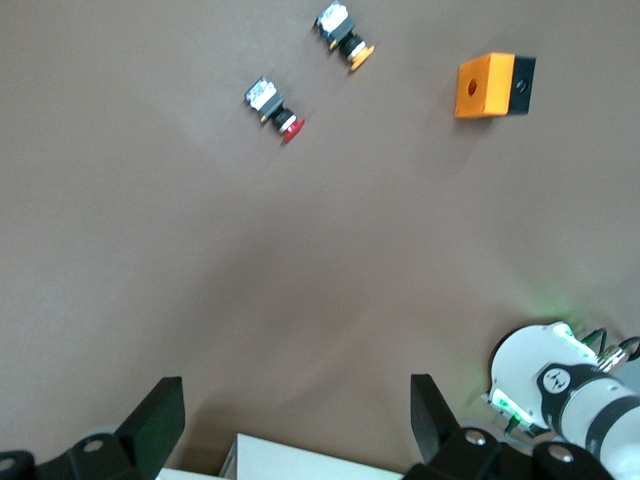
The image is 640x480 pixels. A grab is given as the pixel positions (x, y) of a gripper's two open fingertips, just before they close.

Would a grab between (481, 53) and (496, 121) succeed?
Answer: Yes

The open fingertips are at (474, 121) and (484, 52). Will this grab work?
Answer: Yes

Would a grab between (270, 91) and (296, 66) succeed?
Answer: No

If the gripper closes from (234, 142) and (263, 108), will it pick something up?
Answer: No

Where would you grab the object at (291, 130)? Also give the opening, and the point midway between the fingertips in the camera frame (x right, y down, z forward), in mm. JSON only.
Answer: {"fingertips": [[257, 127], [289, 96]], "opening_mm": 58, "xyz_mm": [-64, -169, 503]}

